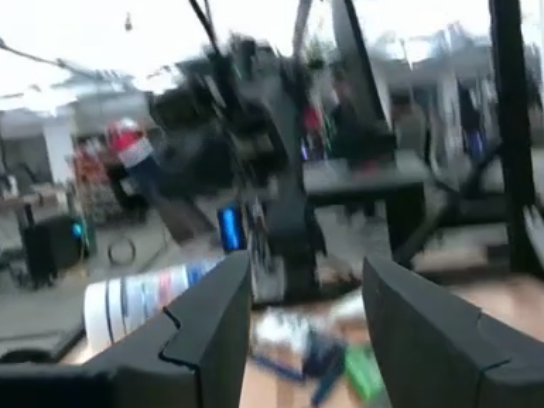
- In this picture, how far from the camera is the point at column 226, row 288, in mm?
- Maybe 86 mm.
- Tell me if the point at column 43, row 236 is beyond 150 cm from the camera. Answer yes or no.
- Yes.
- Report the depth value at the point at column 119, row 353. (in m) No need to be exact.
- It's roughly 0.06 m from the lens.
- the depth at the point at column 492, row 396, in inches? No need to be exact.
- 2 in, roughly.
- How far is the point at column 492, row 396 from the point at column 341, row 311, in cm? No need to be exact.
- 48 cm or so.
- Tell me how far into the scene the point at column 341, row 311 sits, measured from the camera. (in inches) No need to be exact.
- 21 in from the camera.
